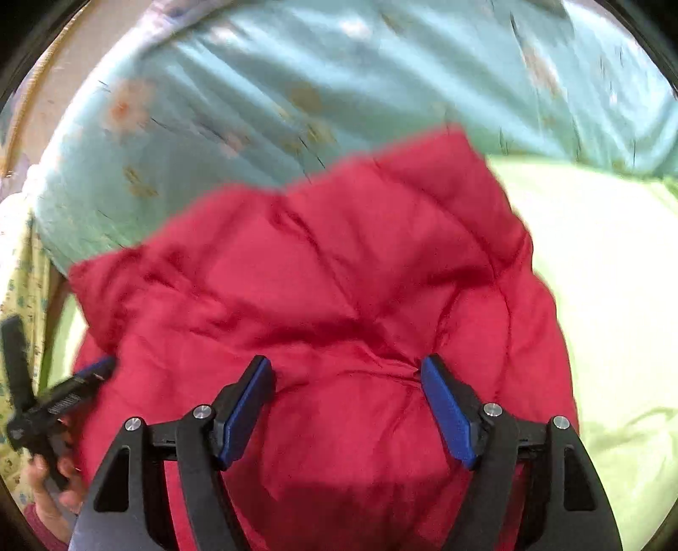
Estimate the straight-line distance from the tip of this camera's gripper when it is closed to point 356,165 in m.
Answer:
0.107

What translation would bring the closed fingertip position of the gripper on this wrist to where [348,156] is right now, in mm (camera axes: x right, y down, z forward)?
(5, -187, 137)

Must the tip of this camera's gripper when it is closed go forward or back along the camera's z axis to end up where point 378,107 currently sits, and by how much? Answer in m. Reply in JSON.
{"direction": "forward", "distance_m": 0.092}

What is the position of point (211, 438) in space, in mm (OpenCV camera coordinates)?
(-40, 45, 63)

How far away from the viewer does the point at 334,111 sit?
0.227 meters

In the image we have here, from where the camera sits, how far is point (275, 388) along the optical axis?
0.384 ft

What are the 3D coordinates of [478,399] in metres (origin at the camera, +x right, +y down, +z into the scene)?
(0.046, 0.038, 0.076)

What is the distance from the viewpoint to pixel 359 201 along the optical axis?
0.125m

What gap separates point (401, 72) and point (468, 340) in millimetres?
261

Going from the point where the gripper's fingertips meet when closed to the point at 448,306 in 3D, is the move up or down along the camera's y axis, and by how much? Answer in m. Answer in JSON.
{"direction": "up", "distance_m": 0.029}

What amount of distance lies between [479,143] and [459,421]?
0.295m

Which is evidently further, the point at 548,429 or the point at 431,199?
the point at 431,199

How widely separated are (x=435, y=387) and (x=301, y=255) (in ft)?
0.285

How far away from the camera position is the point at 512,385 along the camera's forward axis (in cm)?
9.6

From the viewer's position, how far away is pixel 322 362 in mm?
122

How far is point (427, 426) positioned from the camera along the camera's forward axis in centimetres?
9.4

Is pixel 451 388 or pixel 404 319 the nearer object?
pixel 451 388

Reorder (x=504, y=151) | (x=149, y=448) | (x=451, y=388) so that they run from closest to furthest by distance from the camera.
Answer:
1. (x=149, y=448)
2. (x=451, y=388)
3. (x=504, y=151)

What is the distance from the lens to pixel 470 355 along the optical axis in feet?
0.346

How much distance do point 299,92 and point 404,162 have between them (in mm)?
179

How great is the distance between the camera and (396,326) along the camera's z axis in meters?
0.116

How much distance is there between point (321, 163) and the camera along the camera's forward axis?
0.276m

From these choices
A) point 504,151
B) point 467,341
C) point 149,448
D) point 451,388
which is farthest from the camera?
point 504,151

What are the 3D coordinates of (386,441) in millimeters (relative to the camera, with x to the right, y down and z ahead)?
(17, 62, 94)

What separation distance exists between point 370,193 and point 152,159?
12.24 inches

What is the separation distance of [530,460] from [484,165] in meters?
0.145
